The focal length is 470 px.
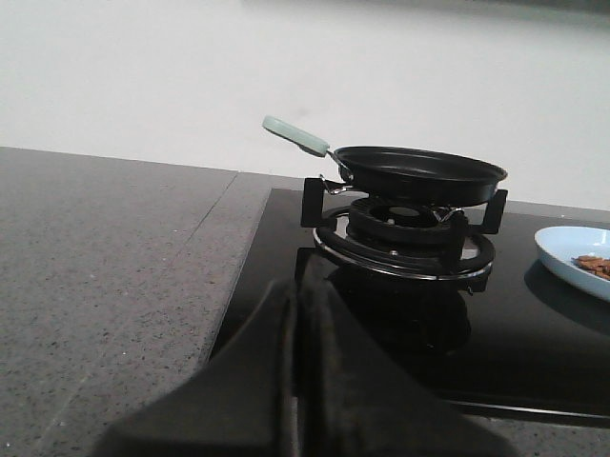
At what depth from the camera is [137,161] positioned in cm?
74.3

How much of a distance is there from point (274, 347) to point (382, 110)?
26.14 inches

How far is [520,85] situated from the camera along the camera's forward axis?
27.43 inches

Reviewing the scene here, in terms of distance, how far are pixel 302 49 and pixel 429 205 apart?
38.6 centimetres

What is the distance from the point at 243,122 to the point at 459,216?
1.423ft

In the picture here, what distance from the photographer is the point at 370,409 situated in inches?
2.50

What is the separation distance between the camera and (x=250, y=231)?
0.487m

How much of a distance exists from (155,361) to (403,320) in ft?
0.553

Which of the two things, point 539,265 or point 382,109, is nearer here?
point 539,265

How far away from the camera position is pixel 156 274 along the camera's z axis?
1.219ft

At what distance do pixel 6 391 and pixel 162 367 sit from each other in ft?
0.248

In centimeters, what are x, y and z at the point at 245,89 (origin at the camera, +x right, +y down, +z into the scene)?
(-9.1, -17.9, 70.7)

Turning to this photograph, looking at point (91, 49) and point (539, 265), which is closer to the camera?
point (539, 265)

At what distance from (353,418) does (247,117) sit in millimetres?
686

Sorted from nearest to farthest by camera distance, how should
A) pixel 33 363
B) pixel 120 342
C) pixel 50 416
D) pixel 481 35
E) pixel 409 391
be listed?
pixel 409 391
pixel 50 416
pixel 33 363
pixel 120 342
pixel 481 35

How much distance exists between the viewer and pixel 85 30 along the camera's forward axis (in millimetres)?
684

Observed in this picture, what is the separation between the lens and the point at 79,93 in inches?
28.03

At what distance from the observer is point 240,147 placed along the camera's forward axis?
0.735 metres

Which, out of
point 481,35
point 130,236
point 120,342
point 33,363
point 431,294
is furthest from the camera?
point 481,35

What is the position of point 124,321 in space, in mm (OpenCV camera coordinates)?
(-118, 74, 306)

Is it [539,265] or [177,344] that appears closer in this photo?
[177,344]

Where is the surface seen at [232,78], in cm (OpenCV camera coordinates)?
(-11.0, -19.3, 70.2)

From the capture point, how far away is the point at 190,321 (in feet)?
1.022
